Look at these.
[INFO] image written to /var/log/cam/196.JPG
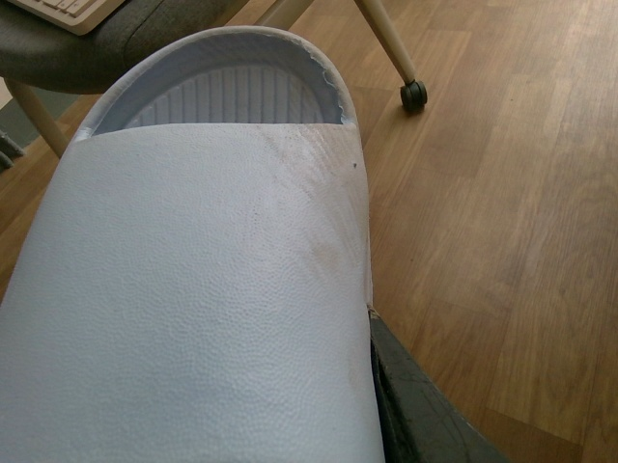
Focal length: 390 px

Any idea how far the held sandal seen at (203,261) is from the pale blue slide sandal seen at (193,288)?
approx 0.005m
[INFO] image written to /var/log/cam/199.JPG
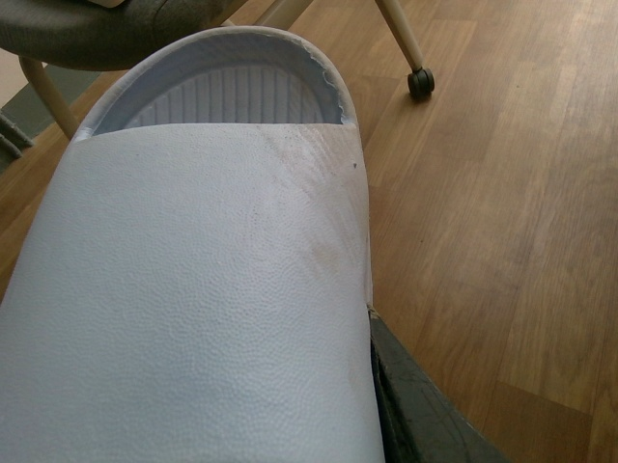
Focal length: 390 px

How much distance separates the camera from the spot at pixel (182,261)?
About 0.063m from the camera.
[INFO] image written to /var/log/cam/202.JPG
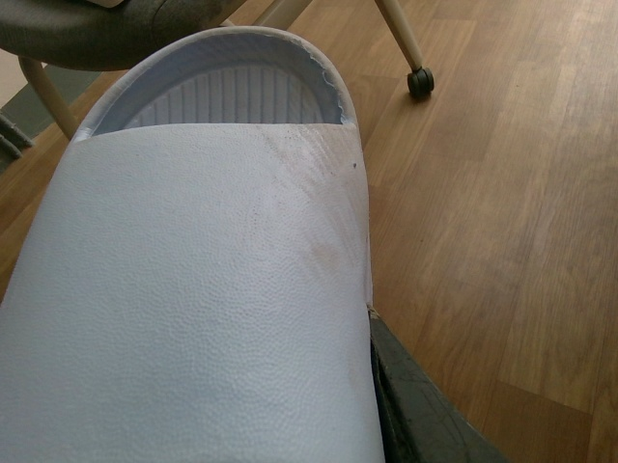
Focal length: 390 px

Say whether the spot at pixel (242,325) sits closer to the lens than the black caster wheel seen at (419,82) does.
yes
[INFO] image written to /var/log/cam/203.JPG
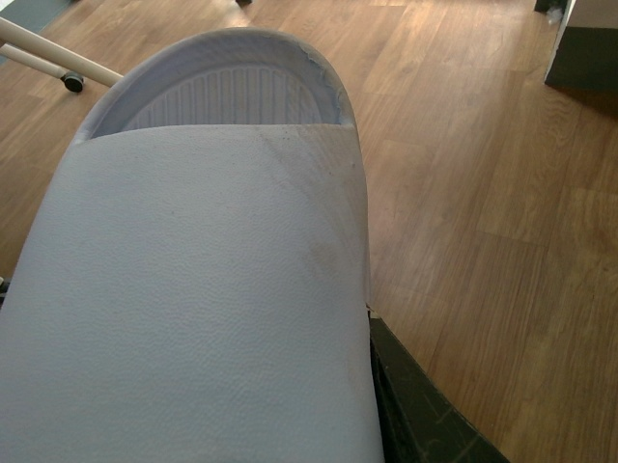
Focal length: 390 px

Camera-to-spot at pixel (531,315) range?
Roughly 0.518m from the viewpoint.
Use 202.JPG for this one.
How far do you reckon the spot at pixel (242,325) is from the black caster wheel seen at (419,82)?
Straight line: 0.773m.
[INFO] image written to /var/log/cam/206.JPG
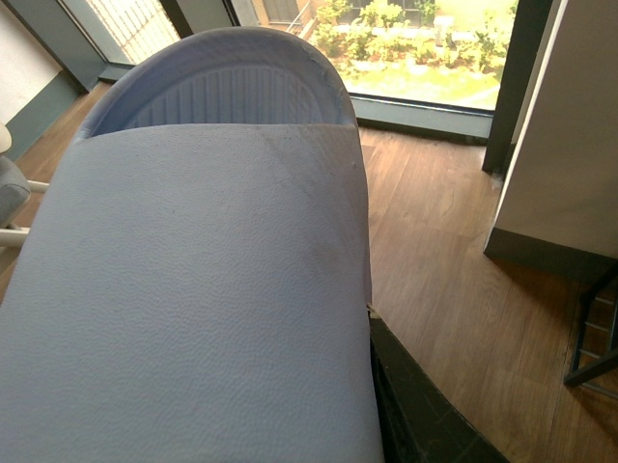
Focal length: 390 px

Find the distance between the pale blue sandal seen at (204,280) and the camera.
That's 0.063m.
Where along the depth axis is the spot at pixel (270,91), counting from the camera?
It's about 0.101m away.
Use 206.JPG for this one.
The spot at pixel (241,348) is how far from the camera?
It's 0.060m away.
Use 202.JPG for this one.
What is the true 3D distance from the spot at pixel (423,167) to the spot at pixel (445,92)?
Somewhere around 0.187m.
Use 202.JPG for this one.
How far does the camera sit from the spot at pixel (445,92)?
Roughly 0.751m from the viewpoint.
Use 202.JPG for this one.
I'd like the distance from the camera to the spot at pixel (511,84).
0.719m or so.
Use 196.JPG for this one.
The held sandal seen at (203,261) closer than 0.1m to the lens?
yes
